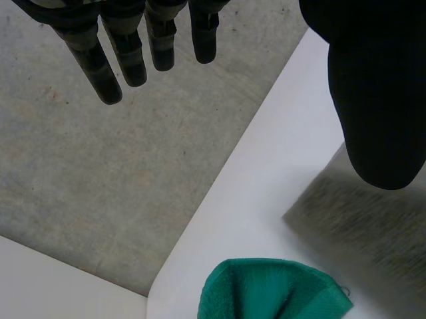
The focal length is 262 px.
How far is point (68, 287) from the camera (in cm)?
52.9
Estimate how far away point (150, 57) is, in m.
0.58
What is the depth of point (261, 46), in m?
0.63
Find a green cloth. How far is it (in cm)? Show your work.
Position in the image: (273, 292)
Endpoints: (202, 288), (342, 288)
Span in pixels = 342 − 202 = 140 px
Physical span ≈ 11.0 cm
Depth = focal length × physical span ÷ span in pixels = 262 × 11.0 ÷ 140 = 20.6 cm
